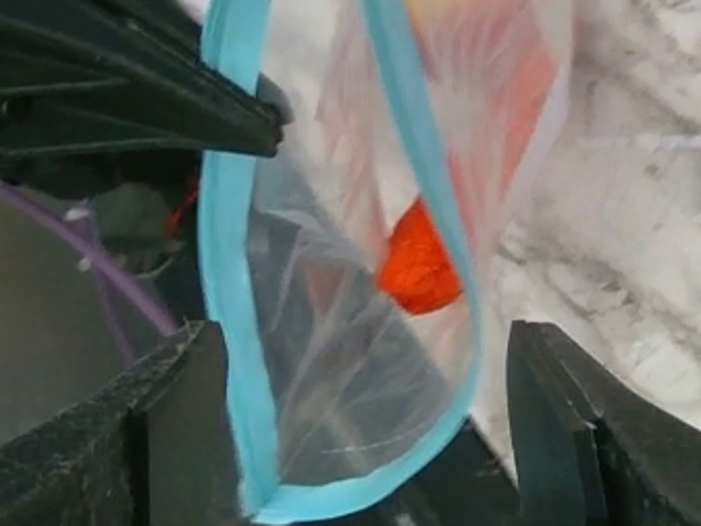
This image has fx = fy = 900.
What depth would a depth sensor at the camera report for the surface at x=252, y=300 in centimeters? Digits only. 24.3
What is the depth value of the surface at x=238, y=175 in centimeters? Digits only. 23.0
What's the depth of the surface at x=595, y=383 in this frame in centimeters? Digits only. 11.1
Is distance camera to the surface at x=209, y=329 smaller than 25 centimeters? Yes.
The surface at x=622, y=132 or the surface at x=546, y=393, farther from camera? surface at x=622, y=132
